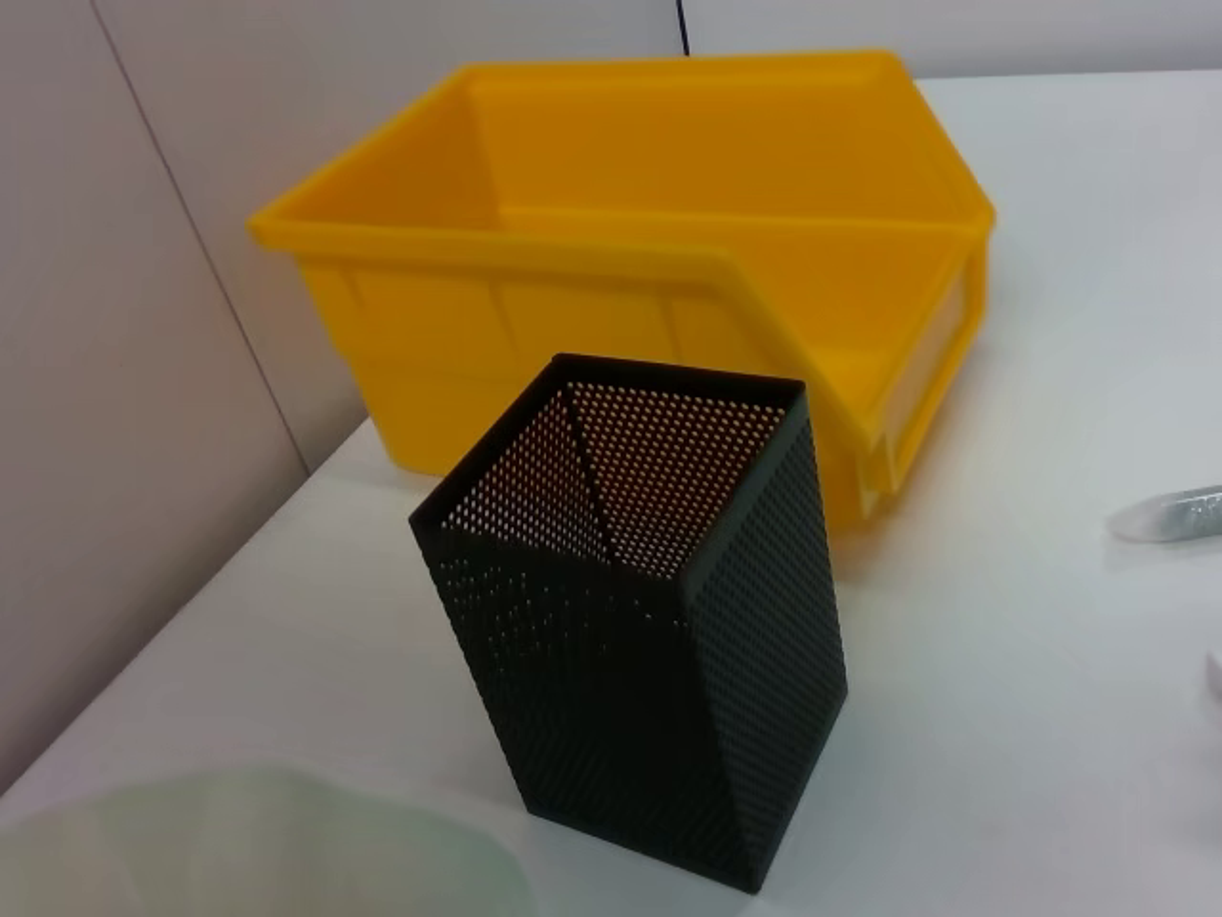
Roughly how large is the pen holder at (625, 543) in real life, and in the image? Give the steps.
Real size ~ 13.1 cm
Edges: (594, 359), (665, 860)
Apparent size = sqrt((665 - 594)**2 + (860 - 359)**2) = 506 px
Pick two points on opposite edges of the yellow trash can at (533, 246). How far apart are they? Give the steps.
Real size ~ 25.6 cm
Edges: (261, 211), (981, 304)
Apparent size = sqrt((981 - 261)**2 + (304 - 211)**2) = 726 px
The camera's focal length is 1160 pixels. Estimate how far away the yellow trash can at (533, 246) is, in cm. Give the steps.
Depth = focal length * real size / apparent size = 1160 * 25.6 / 726 = 40.9 cm
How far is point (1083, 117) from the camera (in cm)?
59.3
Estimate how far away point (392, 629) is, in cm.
40.2
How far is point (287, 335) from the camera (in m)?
0.484
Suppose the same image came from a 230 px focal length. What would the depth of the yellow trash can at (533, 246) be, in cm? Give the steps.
Depth = focal length * real size / apparent size = 230 * 25.6 / 726 = 8.1 cm
